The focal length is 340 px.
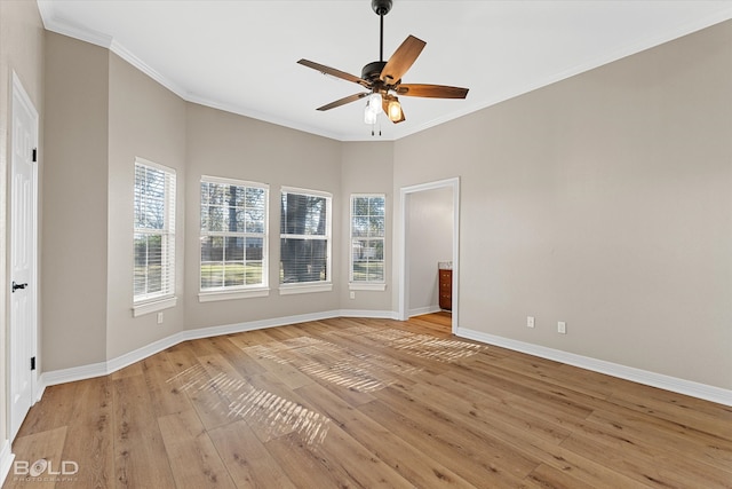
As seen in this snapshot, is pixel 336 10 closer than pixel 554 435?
No

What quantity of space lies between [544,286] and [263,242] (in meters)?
3.83

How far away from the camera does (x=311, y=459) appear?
1996 mm

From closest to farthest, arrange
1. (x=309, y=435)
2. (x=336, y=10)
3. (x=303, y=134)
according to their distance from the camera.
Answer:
(x=309, y=435) < (x=336, y=10) < (x=303, y=134)

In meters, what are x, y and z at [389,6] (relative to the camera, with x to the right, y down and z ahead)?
(0.18, -1.84, 2.60)

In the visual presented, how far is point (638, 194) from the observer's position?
10.4 ft

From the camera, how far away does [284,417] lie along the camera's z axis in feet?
8.14

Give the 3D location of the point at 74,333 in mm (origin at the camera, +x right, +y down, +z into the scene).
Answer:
(-2652, 813, 3070)

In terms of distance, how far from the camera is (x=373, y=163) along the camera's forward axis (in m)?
5.86

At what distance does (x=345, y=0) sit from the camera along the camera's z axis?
104 inches

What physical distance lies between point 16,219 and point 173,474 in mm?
1983

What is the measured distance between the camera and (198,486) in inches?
69.3

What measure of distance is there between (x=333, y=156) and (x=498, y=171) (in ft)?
9.08

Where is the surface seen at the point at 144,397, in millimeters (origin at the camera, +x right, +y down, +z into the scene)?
(-1814, 1256, 2762)

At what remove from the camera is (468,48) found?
3.27 metres

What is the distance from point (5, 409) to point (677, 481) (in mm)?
3793

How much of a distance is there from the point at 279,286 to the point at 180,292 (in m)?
1.39

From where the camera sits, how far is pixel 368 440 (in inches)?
86.6

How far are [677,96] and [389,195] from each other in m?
3.71

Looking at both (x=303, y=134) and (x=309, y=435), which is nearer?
(x=309, y=435)

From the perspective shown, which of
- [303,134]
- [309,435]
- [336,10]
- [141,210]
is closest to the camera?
[309,435]

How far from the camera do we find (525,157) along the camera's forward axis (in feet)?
13.3
